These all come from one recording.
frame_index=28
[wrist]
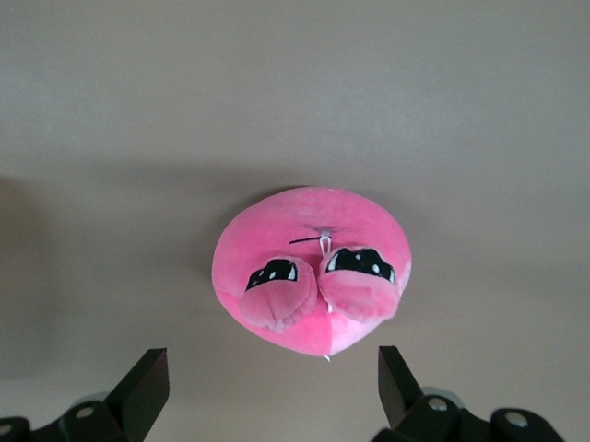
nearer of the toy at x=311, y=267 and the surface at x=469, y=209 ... the toy at x=311, y=267
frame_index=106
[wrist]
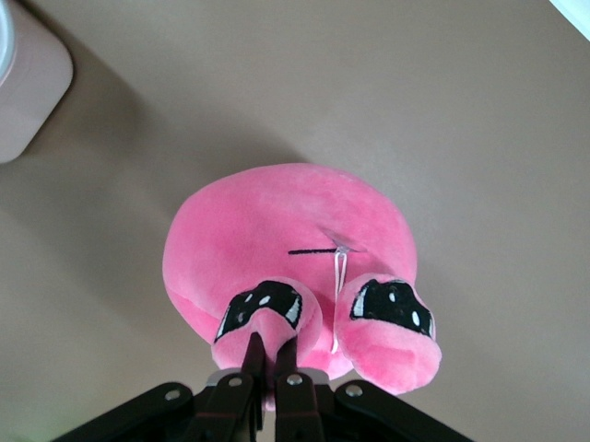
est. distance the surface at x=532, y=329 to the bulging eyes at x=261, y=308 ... 515 millimeters
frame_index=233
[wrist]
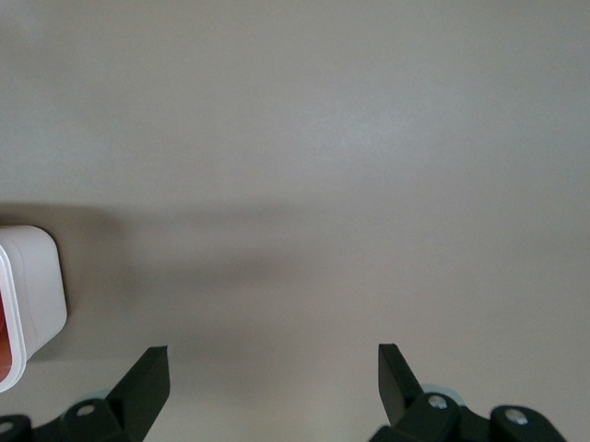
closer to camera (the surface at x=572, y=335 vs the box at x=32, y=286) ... the box at x=32, y=286
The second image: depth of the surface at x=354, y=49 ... 456 millimeters
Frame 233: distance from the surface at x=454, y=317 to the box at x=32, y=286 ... 657 millimeters
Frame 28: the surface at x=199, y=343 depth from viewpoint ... 439 millimeters
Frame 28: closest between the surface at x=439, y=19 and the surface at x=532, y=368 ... the surface at x=439, y=19
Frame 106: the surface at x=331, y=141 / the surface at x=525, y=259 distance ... 316 millimeters
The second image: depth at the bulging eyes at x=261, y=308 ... 155 millimeters
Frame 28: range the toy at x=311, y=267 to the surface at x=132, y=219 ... 257 millimeters
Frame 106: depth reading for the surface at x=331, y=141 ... 477 millimeters
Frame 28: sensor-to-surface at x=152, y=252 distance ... 415 millimeters
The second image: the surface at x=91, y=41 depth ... 466 millimeters
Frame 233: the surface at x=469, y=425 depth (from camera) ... 101 millimeters
